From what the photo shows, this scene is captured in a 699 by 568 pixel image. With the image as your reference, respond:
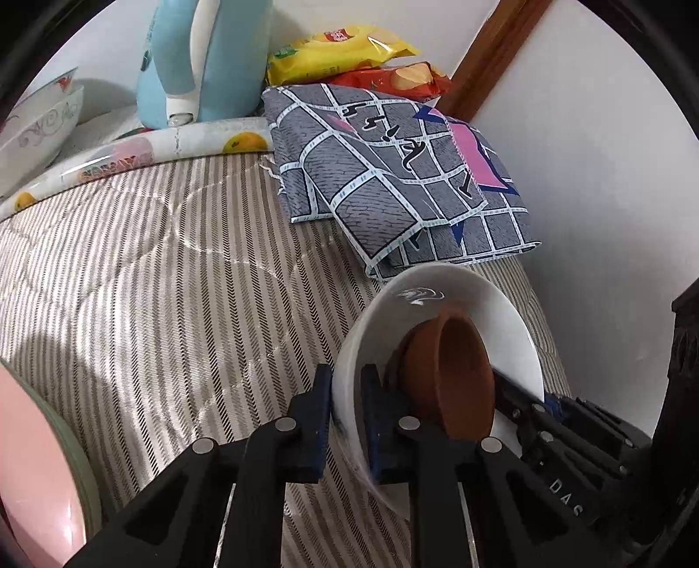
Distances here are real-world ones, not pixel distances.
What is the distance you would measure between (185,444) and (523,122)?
22.02 inches

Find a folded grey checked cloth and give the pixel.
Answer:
(392,174)

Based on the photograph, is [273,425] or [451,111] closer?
[273,425]

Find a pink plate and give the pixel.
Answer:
[31, 459]

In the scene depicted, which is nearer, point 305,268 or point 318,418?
point 318,418

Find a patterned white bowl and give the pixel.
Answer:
[34, 127]

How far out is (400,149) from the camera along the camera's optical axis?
20.1cm

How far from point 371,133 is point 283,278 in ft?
0.462

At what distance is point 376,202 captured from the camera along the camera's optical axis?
14.0 cm

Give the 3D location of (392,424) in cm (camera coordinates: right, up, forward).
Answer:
(1.5, -3.8, 7.9)

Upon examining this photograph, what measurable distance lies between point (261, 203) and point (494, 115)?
44.8cm

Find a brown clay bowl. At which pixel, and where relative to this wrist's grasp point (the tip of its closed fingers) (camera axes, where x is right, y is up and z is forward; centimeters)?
(455, 370), offset (5.7, 0.0, -0.3)

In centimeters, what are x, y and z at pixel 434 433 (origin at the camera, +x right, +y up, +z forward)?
(2.7, -3.9, 7.1)

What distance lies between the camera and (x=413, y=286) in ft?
0.391

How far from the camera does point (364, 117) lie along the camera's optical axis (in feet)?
0.610

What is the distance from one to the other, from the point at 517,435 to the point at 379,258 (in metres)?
0.120

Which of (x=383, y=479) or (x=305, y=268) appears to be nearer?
(x=383, y=479)

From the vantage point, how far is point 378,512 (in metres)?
0.118

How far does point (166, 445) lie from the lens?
0.101 m

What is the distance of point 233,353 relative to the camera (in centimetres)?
13.4

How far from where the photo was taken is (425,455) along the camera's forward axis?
0.204ft

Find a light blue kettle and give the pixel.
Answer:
[193, 57]
